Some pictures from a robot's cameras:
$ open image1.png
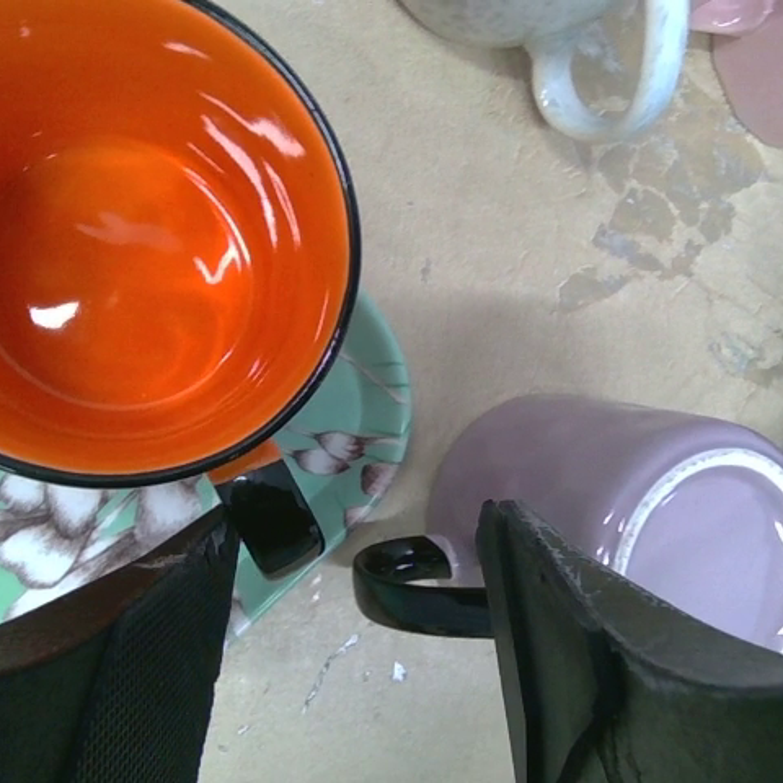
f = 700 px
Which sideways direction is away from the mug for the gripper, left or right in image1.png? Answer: Right.
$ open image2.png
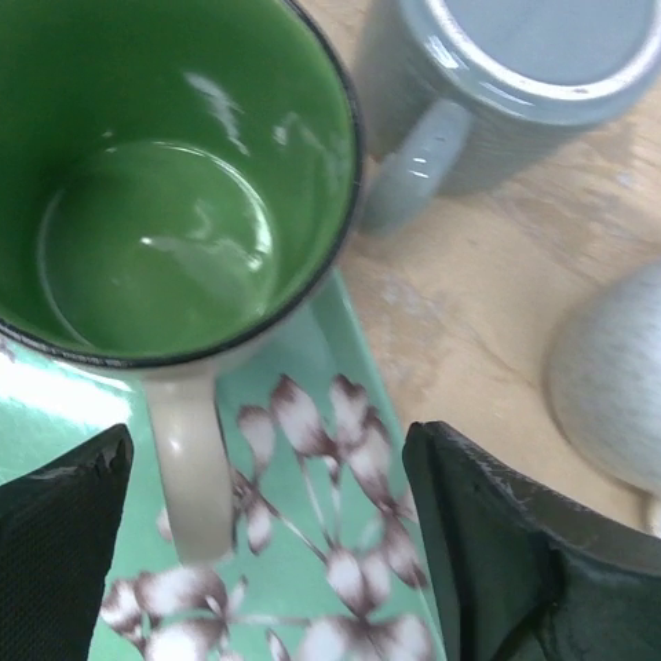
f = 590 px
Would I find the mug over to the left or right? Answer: Right.
